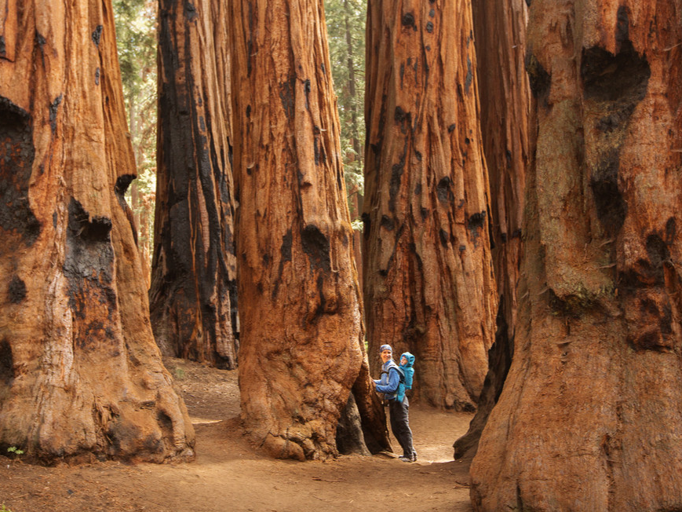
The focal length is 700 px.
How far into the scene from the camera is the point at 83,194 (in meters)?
4.74

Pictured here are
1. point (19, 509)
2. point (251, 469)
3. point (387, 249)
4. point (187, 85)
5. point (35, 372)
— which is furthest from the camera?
point (187, 85)

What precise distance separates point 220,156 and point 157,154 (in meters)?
1.04

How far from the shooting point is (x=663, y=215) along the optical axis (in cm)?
341

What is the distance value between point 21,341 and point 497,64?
8760 mm

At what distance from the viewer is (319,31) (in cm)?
648

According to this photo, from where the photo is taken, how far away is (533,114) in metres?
4.23

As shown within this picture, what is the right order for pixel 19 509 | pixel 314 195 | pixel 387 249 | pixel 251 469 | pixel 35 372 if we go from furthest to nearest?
1. pixel 387 249
2. pixel 314 195
3. pixel 251 469
4. pixel 35 372
5. pixel 19 509

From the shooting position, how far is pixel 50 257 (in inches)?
177

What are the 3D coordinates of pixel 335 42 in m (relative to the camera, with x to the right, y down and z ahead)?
(-0.16, -6.12, 19.93)

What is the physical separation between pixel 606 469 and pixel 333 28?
1863 centimetres

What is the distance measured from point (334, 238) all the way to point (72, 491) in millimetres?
3052

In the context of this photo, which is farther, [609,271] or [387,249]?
[387,249]

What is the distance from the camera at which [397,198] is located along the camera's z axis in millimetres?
9123

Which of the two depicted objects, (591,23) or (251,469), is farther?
(251,469)

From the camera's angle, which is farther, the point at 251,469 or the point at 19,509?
the point at 251,469

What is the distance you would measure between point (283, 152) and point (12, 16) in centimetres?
239

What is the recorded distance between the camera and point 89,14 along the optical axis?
5.43 meters

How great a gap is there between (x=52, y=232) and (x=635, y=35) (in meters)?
3.66

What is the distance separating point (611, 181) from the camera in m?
3.57

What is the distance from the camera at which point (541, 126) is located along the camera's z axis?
4.06 metres

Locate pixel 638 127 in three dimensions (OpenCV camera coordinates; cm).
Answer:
(150, -65, 354)

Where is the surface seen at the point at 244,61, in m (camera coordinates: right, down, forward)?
(-0.90, -1.82, 6.49)
